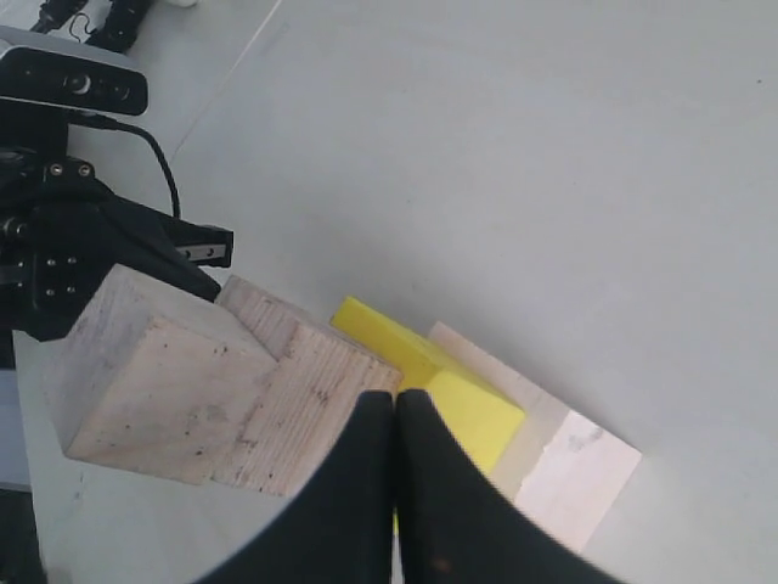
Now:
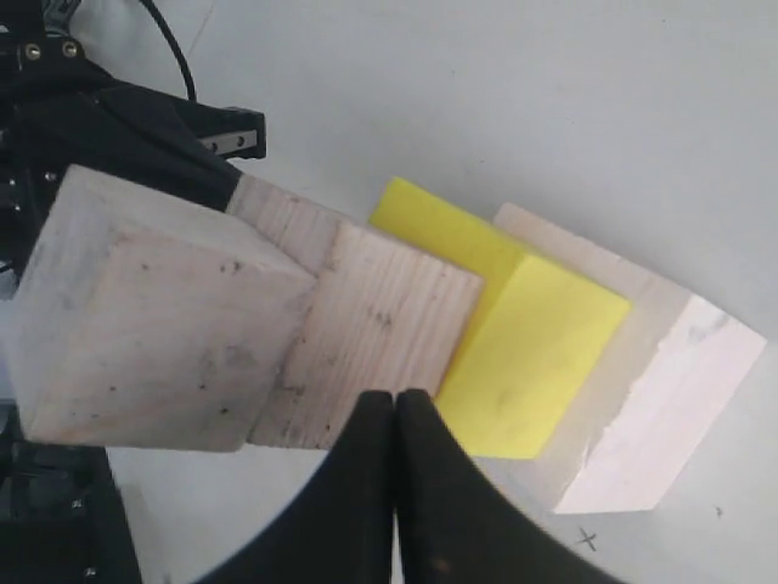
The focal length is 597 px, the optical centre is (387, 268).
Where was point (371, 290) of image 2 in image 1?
[317, 376]
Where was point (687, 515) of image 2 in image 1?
out of view
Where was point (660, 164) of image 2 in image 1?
[572, 302]
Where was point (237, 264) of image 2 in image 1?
[225, 348]
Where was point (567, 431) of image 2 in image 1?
hidden
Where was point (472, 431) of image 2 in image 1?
hidden
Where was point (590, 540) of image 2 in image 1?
out of view
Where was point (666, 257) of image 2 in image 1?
[572, 379]
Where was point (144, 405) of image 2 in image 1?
[145, 441]
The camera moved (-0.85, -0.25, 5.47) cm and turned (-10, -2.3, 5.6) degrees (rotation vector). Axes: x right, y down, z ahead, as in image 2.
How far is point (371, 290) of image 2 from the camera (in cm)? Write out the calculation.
Match in image 1: (317, 376)
Lens distortion: small
Without the rotation = (317, 376) rotated by (10, 2.3, -5.6) degrees = (348, 276)
Shift in x = 348 - 371 = -23 px
Pixels from centre = 348 - 387 = -39 px
Depth = (focal length * move right - pixels from centre * move ahead) / shift = (597 * (-0.85) - (-39) * 5.47) / (-23) = (-507.45 - (-213.33)) / (-23) = -294.12 / (-23) = 12.8 cm
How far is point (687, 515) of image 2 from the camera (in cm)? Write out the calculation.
Match in image 1: out of view, so can't triangulate
Depth ~ 23.2 cm
